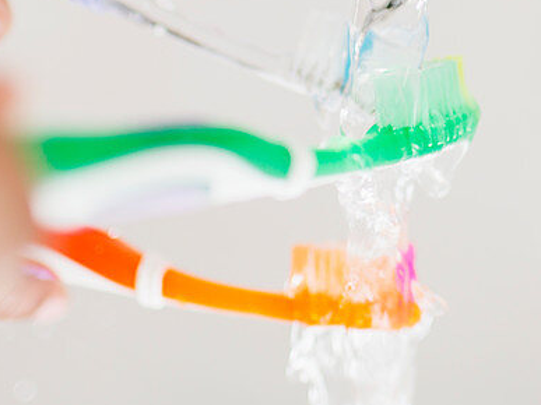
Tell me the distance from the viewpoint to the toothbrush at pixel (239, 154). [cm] 46.7
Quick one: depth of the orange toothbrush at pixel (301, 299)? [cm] 50.8
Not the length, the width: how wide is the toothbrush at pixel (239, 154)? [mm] 15
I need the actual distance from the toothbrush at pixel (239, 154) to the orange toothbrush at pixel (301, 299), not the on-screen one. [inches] 2.3
